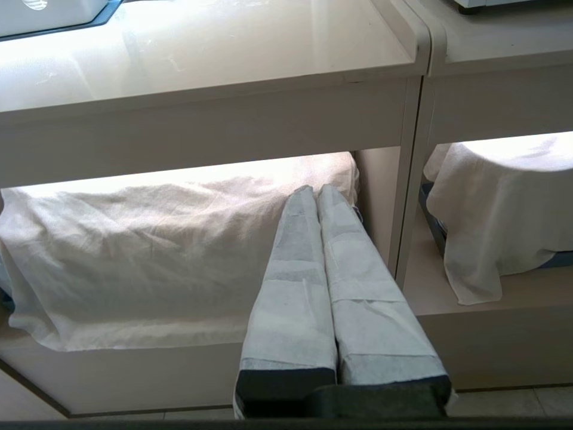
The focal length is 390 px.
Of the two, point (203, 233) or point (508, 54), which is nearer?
point (508, 54)

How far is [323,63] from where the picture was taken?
0.43m

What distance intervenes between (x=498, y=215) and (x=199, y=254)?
1.807 feet

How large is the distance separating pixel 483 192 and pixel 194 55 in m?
0.55

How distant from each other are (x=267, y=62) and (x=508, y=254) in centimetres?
59.2

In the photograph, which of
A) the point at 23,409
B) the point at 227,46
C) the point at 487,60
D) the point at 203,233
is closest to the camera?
the point at 487,60

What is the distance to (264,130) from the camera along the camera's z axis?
0.46 m

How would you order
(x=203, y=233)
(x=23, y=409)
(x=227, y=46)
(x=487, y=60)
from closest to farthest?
(x=487, y=60)
(x=227, y=46)
(x=203, y=233)
(x=23, y=409)

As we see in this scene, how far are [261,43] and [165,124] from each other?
167mm

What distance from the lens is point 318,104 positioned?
1.434ft

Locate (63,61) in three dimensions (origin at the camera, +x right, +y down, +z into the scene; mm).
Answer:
(-306, -210, 531)

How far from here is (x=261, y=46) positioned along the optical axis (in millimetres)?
492

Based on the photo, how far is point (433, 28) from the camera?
15.72 inches

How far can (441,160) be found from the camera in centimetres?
76.8

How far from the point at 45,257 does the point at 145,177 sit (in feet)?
0.83

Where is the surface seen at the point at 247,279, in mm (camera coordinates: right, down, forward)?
(-76, 125, 756)

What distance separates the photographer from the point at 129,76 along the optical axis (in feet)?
1.53

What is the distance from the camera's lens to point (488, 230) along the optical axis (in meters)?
0.72

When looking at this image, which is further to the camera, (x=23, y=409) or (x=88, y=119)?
(x=23, y=409)

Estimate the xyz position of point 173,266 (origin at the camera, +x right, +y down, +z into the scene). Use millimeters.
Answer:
(-219, 100, 755)

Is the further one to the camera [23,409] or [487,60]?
[23,409]

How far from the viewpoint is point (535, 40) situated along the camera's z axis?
421mm

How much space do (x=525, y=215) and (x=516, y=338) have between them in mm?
294
